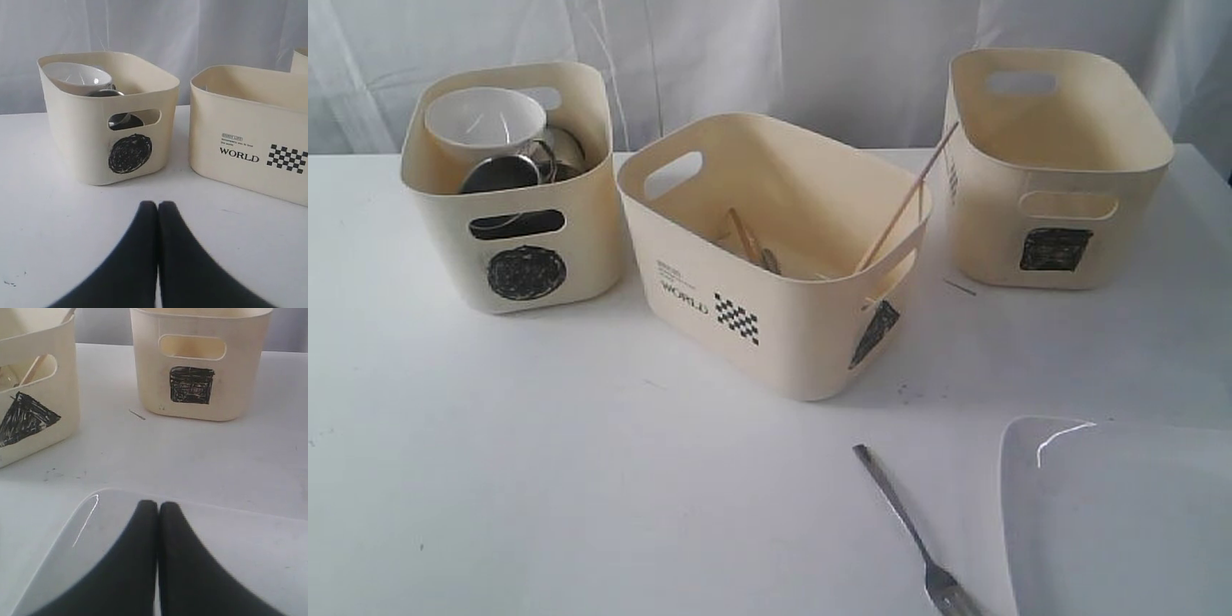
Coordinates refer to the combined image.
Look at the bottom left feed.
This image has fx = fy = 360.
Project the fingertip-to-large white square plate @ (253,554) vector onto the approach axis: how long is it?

0.157 metres

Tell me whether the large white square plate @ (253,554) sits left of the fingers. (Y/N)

N

